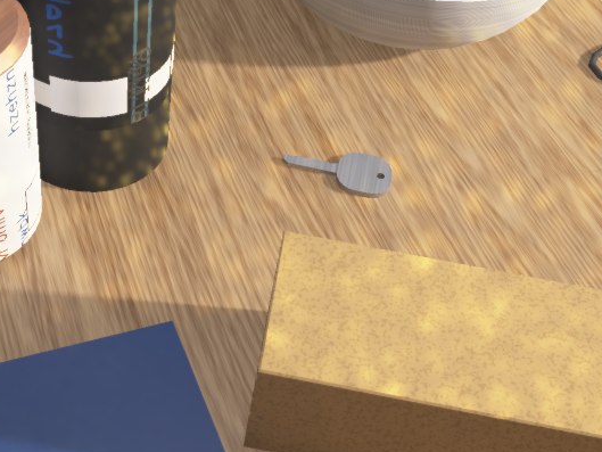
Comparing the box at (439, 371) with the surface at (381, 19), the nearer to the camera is the box at (439, 371).
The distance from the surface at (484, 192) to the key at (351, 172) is 2.6 inches.
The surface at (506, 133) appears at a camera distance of 21.9 inches.
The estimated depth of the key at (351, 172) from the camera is 20.3 inches.
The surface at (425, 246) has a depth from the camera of 19.5 inches.
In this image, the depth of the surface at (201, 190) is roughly 19.6 inches.
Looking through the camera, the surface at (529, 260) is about 19.6 inches away.
